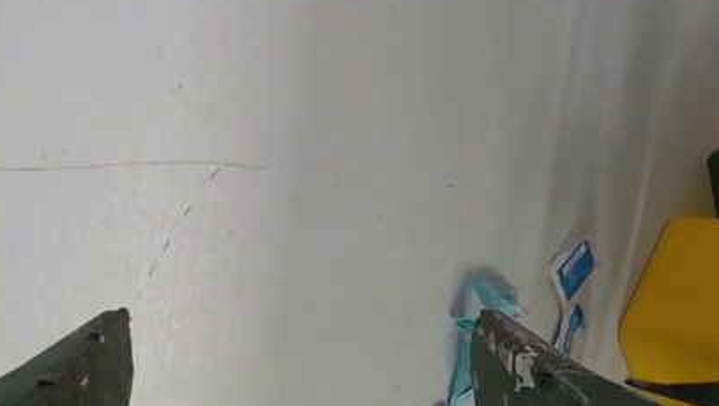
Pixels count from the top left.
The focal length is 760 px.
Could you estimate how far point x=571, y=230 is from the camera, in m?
About 0.566 metres from the camera.

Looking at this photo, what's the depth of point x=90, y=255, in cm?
Close to 26.2 centimetres.

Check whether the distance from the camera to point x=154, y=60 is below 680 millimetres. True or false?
true

